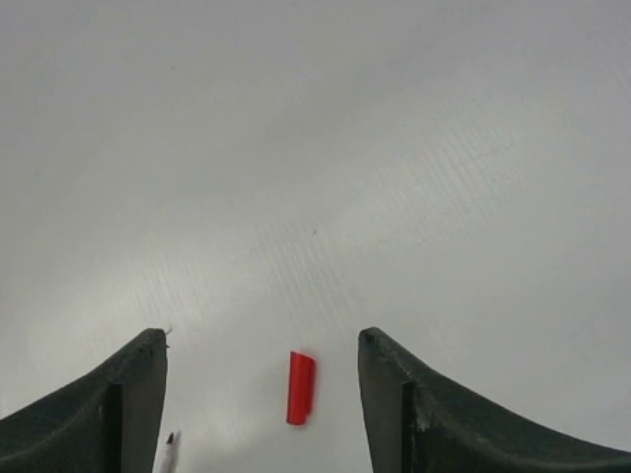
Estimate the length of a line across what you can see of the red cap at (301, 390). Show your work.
Physical span ~ 4.1 cm
Edge pixels: (300, 426), (303, 354)
Span in the image = sqrt((303 - 300)**2 + (426 - 354)**2) = 72 px
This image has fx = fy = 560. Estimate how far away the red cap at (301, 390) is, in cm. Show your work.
Distance = focal length * physical span / span in the image = 560 * 4.1 / 72 = 31.9 cm
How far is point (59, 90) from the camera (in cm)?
42.5
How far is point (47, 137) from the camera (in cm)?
42.3
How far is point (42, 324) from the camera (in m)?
0.399
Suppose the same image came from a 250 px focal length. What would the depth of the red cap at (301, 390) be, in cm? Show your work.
Distance = focal length * physical span / span in the image = 250 * 4.1 / 72 = 14.2 cm
